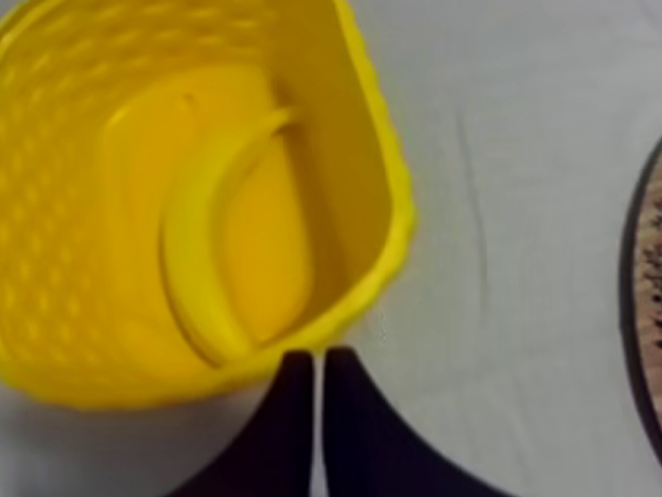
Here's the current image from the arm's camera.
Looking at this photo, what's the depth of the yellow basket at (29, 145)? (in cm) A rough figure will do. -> Approx. 30cm
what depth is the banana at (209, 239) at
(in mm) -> Approx. 343mm
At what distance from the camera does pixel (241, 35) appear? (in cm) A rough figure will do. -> Approx. 34cm
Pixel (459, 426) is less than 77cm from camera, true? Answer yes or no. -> Yes
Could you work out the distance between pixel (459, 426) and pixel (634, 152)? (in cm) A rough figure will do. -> Approx. 20cm
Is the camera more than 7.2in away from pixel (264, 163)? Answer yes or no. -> Yes
